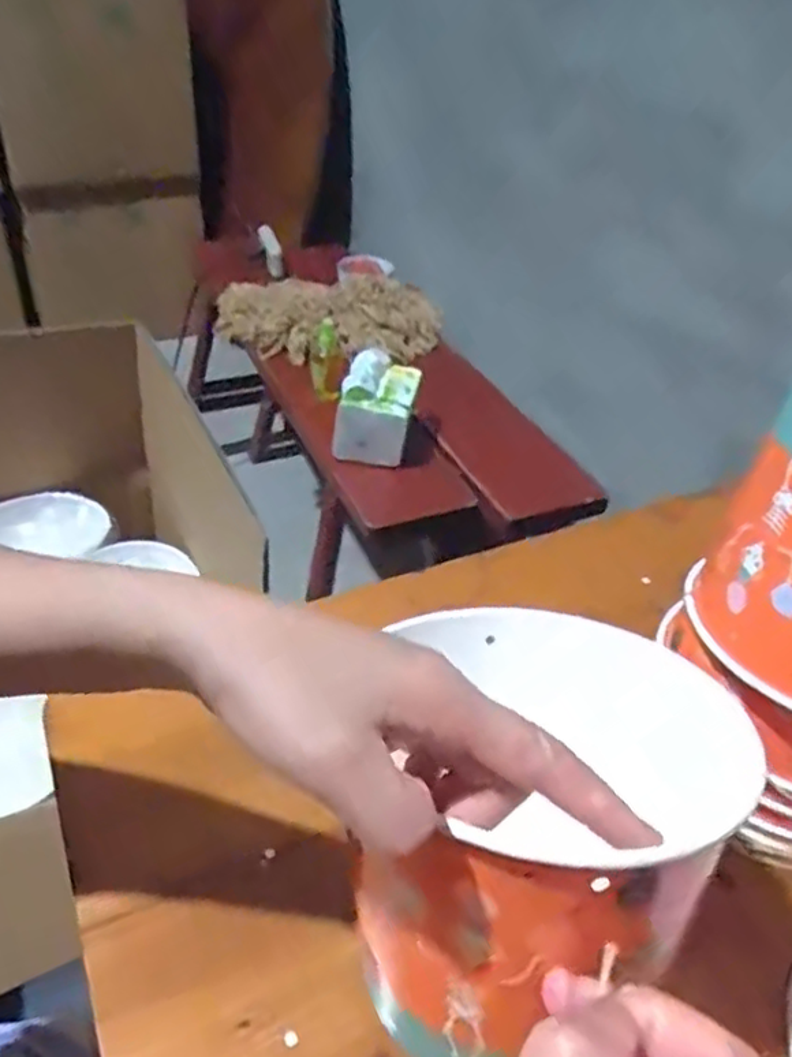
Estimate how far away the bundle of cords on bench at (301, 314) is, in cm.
137.4
